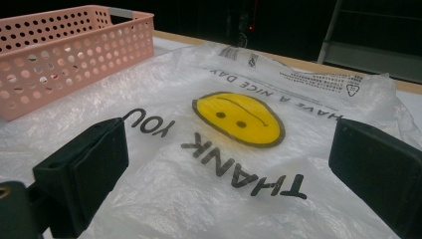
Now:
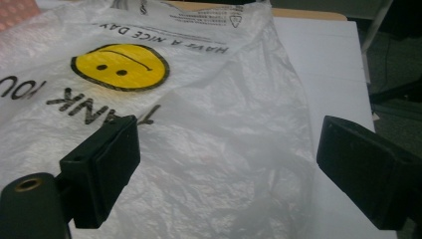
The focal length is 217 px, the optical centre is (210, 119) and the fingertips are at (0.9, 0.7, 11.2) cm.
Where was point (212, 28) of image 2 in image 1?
[323, 92]
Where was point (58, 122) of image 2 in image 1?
[194, 170]
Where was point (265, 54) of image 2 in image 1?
[400, 134]
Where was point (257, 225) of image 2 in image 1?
out of view
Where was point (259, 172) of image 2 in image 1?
out of view
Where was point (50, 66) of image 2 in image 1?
[174, 105]
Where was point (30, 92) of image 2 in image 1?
[160, 129]
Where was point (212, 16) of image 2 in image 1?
[327, 81]
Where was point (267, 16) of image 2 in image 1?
[389, 91]
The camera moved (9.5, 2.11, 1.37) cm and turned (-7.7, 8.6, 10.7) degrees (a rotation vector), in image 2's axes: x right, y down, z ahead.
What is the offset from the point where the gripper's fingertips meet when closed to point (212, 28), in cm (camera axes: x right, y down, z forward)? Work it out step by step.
Match in image 1: (323, 92)
Lens distortion: small
With the camera's turn undone = (323, 92) rotated by (7.7, -8.6, -10.7) degrees = (278, 47)
Disparity in x = 278 − 212 = 66 px
Pixels from centre = 278 − 210 = 68 px
Depth = (focal length × move right − pixels from centre × move ahead) / disparity = (217 × 9.5 − 68 × 1.37) / 66 = (2061.5 − 93.16) / 66 = 1968.34 / 66 = 29.8 cm
Right of the camera = (x − centre x) × depth / focal length = (212 − 210) × 29.8 / 217 = 0.3 cm
Down from the camera = (y − centre y) × depth / focal length = (28 − 119) × 29.8 / 217 = -12.5 cm
Offset = (right, down, depth) − fingertips = (0.3, -12.5, 29.8) − (0.9, 0.7, 11.2) = (-0.6, -13.2, 18.6) cm
Between the fingers? no
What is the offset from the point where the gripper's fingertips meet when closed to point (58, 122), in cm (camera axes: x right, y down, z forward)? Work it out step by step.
Match in image 1: (194, 170)
Lens distortion: small
With the camera's turn undone = (194, 170) rotated by (7.7, -8.6, -10.7) degrees = (169, 146)
Disparity in x = 169 − 58 = 111 px
Pixels from centre = 169 − 210 = -41 px
Depth = (focal length × move right − pixels from centre × move ahead) / disparity = (217 × 9.5 − (-41) × 1.37) / 111 = (2061.5 − (-56.17)) / 111 = 2117.67 / 111 = 19.1 cm
Right of the camera = (x − centre x) × depth / focal length = (58 − 210) × 19.1 / 217 = -13.4 cm
Down from the camera = (y − centre y) × depth / focal length = (122 − 119) × 19.1 / 217 = 0.3 cm
Offset = (right, down, depth) − fingertips = (-13.4, 0.3, 19.1) − (0.9, 0.7, 11.2) = (-14.3, -0.4, 7.9) cm
Between the fingers? no
